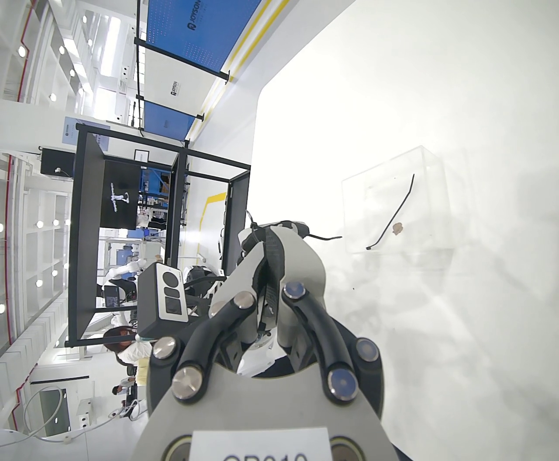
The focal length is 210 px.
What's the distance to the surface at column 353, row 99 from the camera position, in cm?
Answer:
Around 31.0 cm.
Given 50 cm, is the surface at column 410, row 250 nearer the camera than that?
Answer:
yes
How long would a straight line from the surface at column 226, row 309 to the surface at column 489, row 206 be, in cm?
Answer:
About 23.2 cm apart.
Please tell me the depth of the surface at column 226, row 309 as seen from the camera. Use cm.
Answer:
The surface at column 226, row 309 sits about 8.1 cm away.
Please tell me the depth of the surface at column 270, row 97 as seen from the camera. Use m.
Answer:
The depth is 0.551 m.
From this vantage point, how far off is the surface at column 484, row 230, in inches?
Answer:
I'd say 6.8 in.
